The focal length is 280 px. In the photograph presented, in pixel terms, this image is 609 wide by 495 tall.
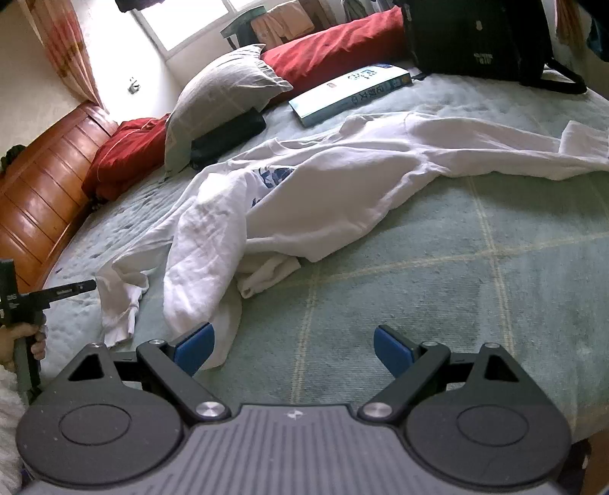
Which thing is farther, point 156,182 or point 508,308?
point 156,182

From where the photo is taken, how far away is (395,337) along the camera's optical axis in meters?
0.111

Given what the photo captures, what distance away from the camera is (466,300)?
18.0 cm

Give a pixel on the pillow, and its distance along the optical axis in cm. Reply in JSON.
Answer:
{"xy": [220, 95], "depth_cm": 66.3}

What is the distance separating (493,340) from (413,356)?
0.374ft

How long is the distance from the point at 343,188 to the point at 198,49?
105.91 inches

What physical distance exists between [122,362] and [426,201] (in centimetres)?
26.8

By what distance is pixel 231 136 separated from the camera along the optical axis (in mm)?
637

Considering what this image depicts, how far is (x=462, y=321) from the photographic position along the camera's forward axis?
174 mm

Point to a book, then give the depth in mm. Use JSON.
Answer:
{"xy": [350, 93], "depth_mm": 495}

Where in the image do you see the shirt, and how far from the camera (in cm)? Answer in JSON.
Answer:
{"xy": [342, 190], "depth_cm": 26.8}

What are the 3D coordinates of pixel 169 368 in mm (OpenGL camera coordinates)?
(-37, -31, -73)

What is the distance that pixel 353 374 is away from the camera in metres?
0.189

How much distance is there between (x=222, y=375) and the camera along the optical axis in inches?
9.30

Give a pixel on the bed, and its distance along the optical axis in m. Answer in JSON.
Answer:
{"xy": [475, 286], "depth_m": 0.183}

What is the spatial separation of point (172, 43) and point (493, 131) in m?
2.936

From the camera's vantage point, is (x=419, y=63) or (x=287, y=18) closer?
(x=419, y=63)

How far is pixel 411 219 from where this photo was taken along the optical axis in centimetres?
24.6

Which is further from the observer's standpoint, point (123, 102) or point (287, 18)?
point (123, 102)

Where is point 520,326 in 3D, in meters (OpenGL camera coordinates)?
(0.160, -0.047, -0.149)

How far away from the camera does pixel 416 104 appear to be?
0.393 meters
